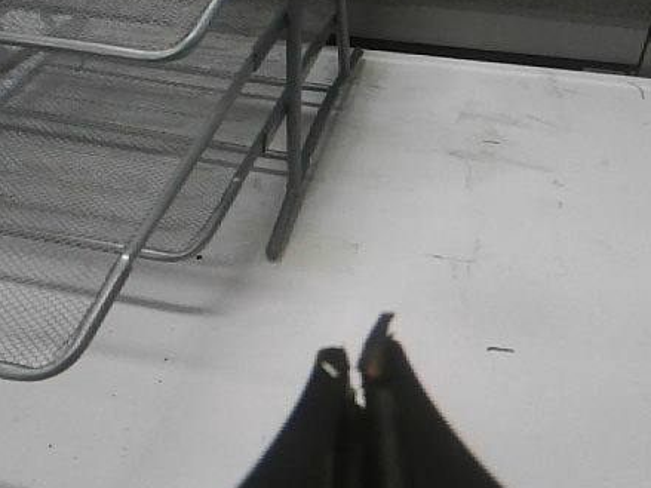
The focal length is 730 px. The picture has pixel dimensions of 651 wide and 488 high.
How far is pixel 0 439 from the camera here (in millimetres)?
386

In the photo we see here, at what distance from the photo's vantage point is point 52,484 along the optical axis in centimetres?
36.9

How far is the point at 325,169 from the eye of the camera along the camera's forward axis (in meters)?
0.55

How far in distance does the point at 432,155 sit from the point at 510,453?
0.848ft

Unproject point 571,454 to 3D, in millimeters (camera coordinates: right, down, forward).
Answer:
(125, 107, 377)

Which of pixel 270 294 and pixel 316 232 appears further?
pixel 316 232

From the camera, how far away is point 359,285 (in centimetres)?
46.5

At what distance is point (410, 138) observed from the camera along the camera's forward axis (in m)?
0.58

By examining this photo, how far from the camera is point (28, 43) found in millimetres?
377

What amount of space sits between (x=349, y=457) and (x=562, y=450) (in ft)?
1.07

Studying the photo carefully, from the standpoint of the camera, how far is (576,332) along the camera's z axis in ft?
1.43

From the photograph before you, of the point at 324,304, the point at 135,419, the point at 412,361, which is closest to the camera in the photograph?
the point at 135,419

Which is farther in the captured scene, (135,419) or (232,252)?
(232,252)

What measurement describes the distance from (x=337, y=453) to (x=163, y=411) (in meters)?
0.33

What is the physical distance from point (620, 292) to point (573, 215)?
7.5 centimetres

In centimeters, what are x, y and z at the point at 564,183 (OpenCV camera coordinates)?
(17.8, -4.5, 53.9)

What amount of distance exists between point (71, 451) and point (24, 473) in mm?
23

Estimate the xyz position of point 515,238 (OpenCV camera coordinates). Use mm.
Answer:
(130, -4, 497)

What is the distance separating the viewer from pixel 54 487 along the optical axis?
0.37m

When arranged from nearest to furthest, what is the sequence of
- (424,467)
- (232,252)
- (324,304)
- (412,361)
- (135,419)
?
(424,467), (135,419), (412,361), (324,304), (232,252)

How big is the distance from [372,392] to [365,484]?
0.043 ft

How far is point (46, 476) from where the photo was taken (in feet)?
1.22
